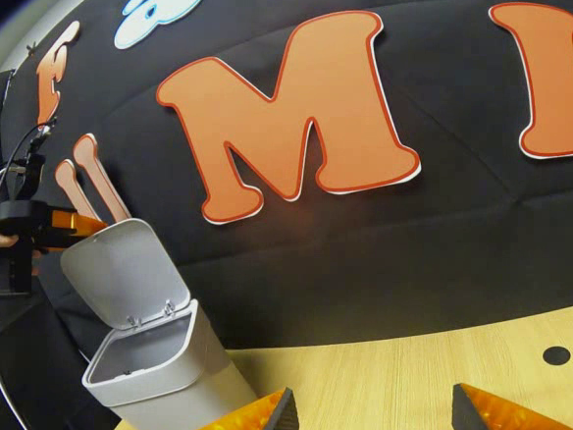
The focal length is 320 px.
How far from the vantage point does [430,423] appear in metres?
0.334

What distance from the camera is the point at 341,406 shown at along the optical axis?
0.435 meters

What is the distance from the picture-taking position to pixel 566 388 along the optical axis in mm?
267

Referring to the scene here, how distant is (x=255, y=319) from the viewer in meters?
0.628

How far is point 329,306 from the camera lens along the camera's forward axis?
1.852ft

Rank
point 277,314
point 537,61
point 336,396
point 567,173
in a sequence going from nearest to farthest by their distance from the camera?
point 537,61 < point 567,173 < point 336,396 < point 277,314

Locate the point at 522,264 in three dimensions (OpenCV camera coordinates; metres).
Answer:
(0.402, 0.086, 0.425)

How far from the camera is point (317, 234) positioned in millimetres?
505

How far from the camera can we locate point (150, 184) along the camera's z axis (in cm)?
55.5

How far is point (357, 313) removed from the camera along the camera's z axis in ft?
1.823

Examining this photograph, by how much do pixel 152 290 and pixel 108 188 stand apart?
259mm

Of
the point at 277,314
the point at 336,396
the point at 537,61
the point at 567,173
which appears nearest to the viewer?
the point at 537,61

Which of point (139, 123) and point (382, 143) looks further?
point (139, 123)

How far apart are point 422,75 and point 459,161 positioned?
0.152 m

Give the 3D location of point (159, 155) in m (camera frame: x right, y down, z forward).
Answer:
(-0.231, -0.125, 0.525)

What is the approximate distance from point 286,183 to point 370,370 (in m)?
0.412

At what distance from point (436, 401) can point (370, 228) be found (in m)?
0.341

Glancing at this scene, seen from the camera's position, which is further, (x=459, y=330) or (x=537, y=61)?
(x=459, y=330)

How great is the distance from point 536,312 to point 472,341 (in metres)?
0.156

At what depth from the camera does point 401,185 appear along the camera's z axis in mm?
435

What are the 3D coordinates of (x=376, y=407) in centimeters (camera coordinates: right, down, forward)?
(13.1, 35.5, 40.8)

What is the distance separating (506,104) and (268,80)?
34.0 centimetres

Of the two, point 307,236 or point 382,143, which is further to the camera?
point 307,236
